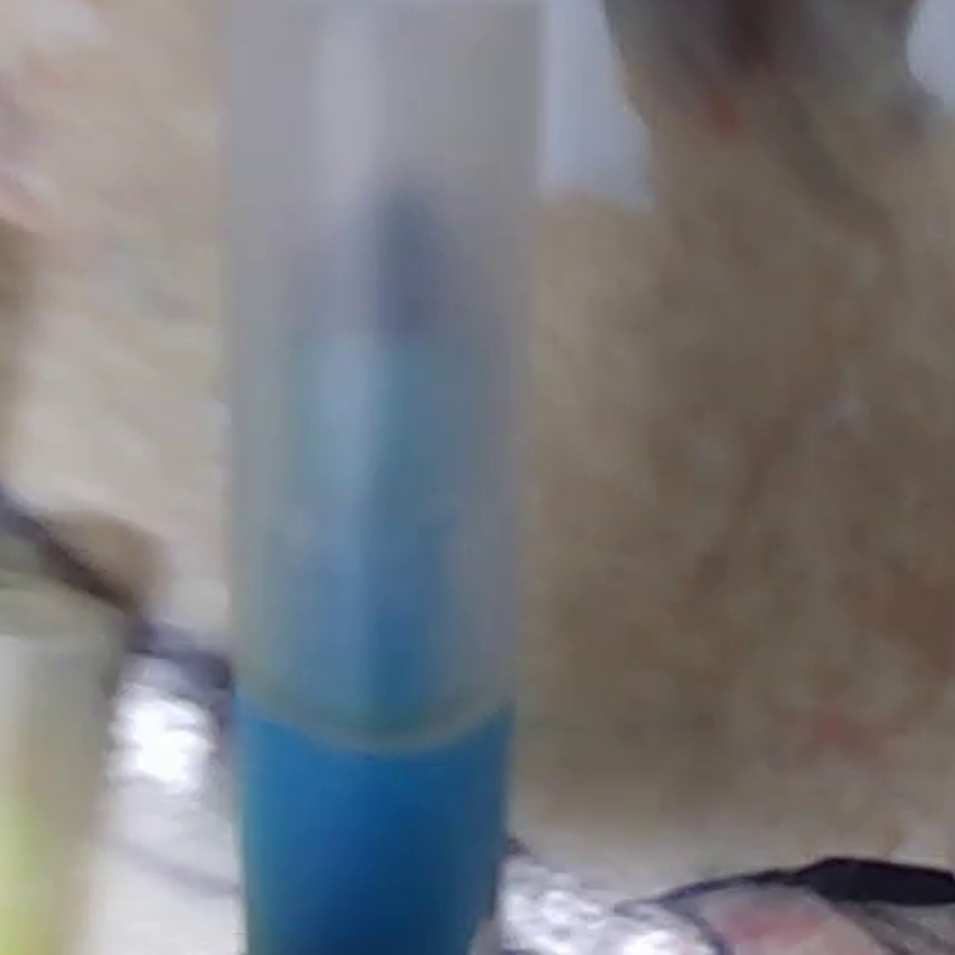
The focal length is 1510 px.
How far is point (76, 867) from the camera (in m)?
0.127
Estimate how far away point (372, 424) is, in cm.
6.7
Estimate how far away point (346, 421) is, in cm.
6.8
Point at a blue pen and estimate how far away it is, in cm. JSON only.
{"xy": [384, 119], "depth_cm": 6.6}
